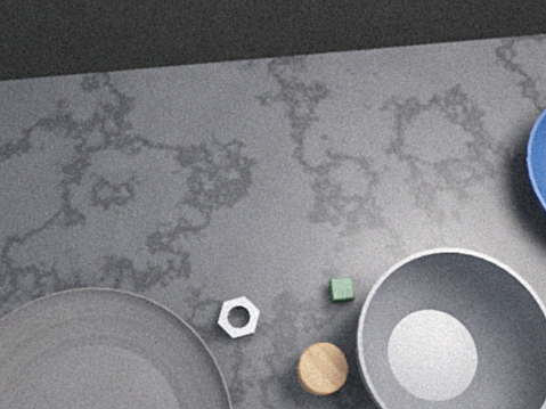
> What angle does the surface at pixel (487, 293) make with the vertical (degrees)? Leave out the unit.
26
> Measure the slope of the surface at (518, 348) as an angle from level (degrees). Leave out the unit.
62
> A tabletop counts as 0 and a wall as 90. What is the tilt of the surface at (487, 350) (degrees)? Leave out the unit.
41
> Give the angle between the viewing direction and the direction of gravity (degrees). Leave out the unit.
20
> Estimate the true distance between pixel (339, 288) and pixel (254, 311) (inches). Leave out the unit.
3.0
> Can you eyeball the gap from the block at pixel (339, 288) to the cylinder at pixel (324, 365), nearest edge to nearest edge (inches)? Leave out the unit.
1.6
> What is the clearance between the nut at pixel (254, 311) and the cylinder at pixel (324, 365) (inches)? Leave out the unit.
1.8
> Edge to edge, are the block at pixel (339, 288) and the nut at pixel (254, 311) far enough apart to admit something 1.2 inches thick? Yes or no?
Yes
